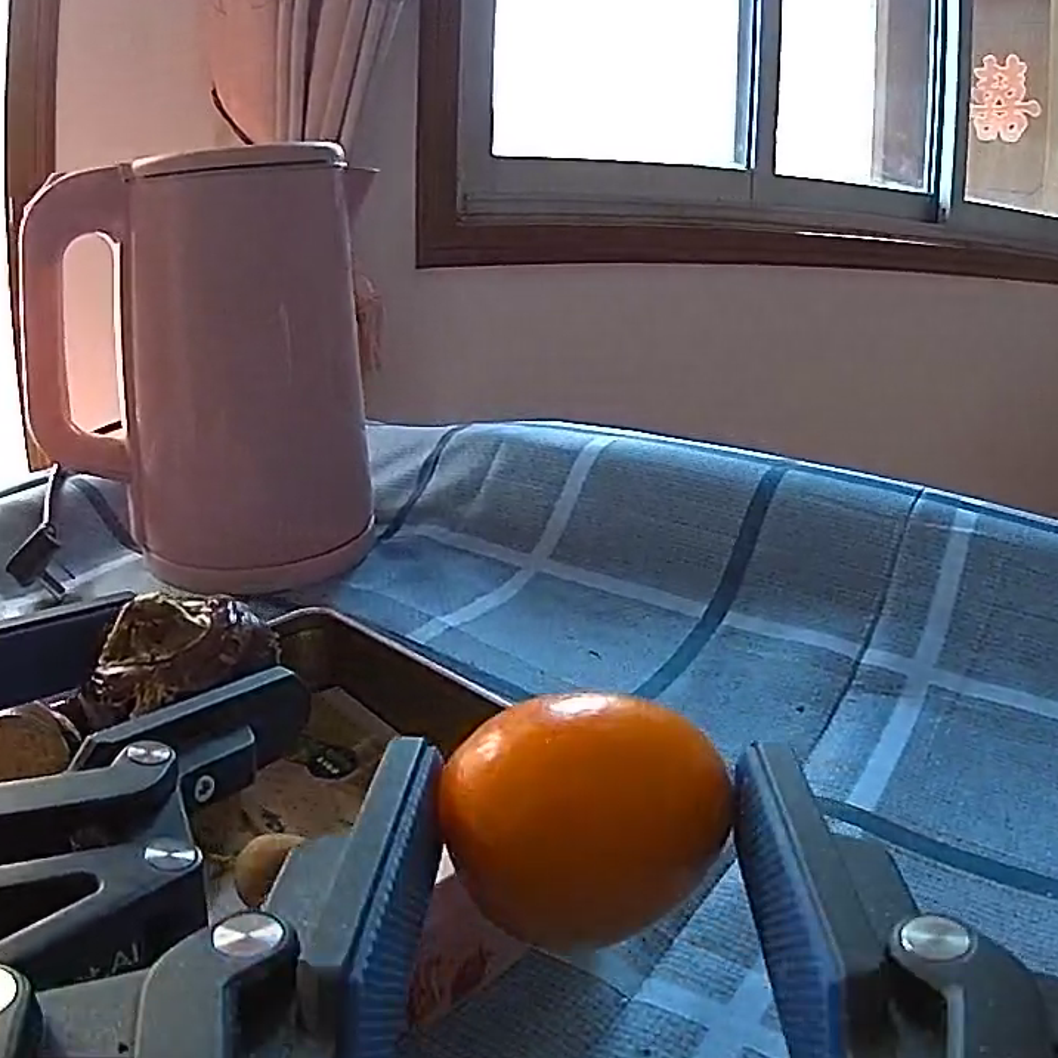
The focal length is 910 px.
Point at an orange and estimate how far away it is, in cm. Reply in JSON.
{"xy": [584, 807], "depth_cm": 10.5}
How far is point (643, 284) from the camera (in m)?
1.36
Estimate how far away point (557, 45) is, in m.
1.27
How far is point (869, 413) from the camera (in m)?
1.69
